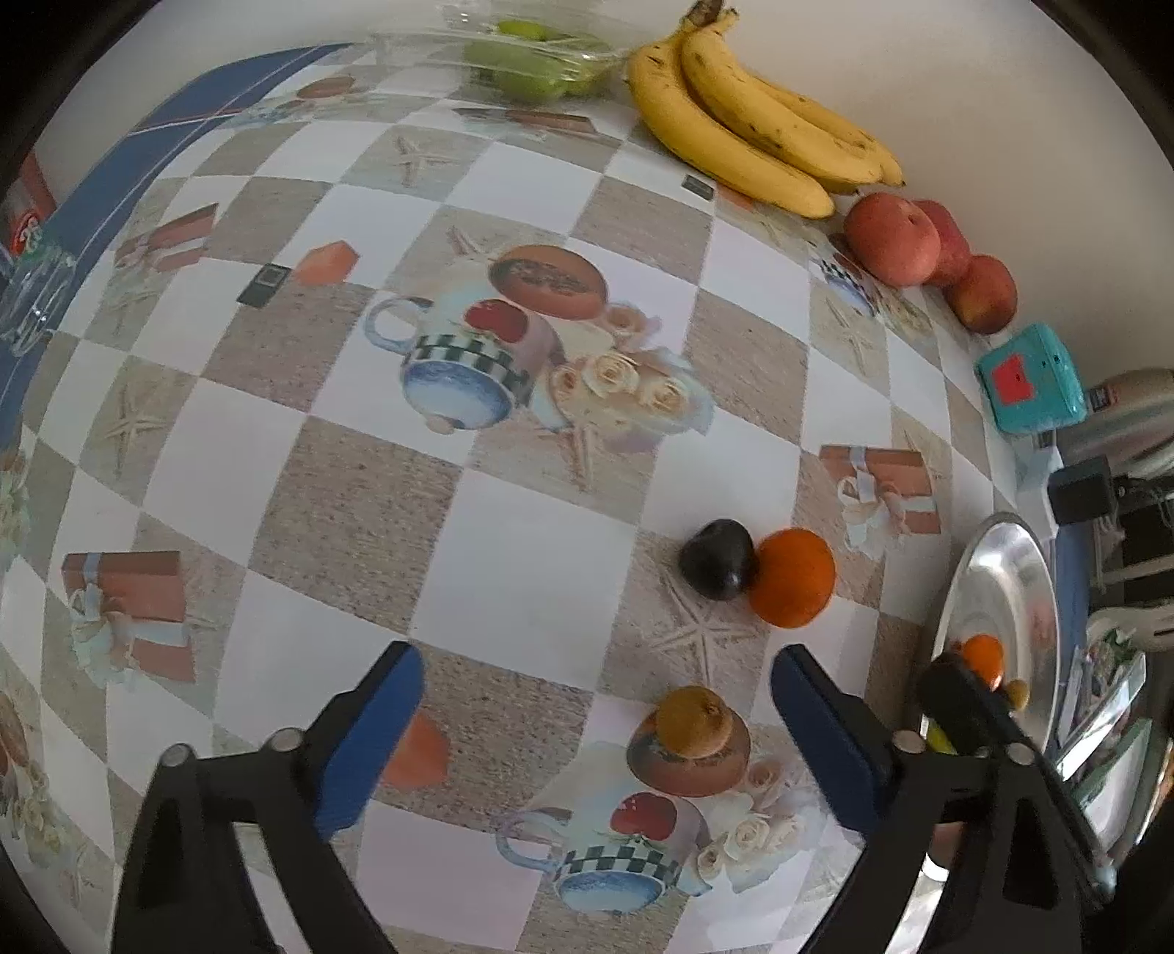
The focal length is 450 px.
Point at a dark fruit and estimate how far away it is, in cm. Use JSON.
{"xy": [717, 558], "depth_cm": 14.7}
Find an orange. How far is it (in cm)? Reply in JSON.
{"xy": [795, 578], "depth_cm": 14.2}
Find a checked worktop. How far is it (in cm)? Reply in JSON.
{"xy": [353, 456], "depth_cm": 14.2}
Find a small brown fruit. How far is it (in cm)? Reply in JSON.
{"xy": [694, 721], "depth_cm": 13.2}
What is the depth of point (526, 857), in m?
0.13
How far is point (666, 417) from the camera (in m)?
0.17
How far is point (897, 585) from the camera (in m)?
0.19
